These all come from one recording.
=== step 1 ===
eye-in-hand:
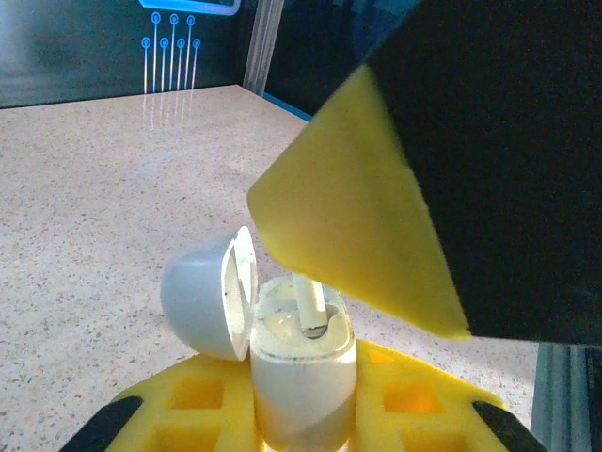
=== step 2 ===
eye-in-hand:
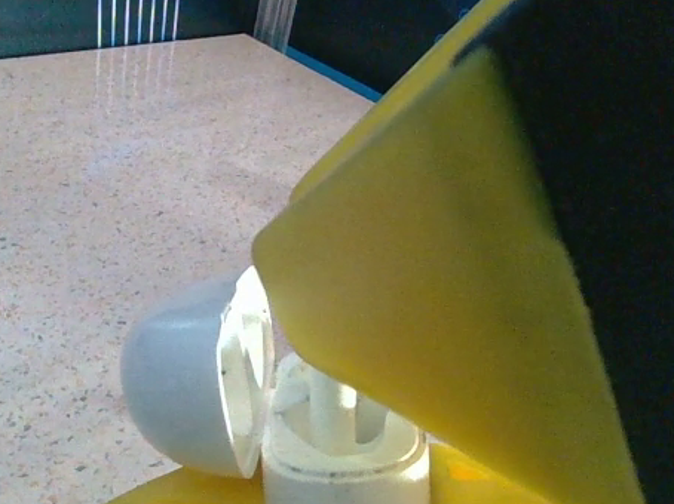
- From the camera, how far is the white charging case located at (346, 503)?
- 59 millimeters.
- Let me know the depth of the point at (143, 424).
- 66 millimeters.
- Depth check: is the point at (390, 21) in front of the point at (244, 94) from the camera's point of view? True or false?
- False.
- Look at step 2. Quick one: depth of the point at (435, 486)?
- 71 millimeters.
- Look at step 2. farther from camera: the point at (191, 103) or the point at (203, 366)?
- The point at (191, 103).
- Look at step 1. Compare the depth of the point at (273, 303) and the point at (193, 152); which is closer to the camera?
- The point at (273, 303).
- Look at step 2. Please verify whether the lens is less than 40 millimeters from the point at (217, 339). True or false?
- False.
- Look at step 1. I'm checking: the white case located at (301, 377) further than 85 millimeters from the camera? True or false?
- False.
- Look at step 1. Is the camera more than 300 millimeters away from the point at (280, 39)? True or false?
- True.
